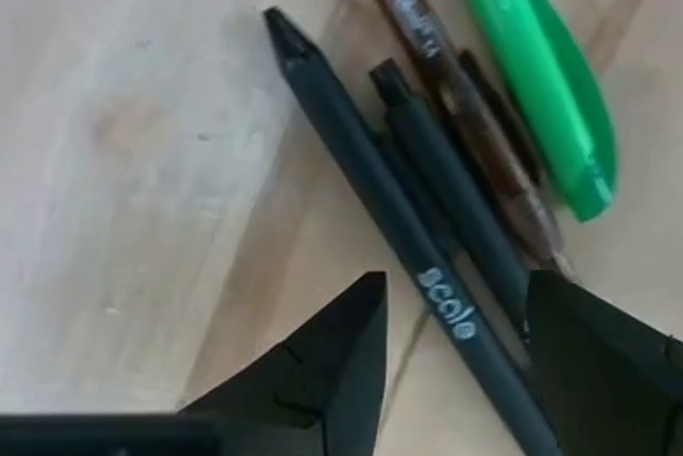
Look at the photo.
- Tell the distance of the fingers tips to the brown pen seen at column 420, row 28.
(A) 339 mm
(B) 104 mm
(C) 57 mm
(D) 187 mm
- C
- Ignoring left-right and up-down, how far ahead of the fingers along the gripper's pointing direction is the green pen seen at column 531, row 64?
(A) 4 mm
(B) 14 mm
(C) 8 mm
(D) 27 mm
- D
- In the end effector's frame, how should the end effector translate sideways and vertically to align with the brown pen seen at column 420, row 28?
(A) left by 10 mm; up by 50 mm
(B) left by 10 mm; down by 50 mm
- A
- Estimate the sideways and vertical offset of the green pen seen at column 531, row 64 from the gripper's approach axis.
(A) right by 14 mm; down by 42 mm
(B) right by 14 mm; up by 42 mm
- B
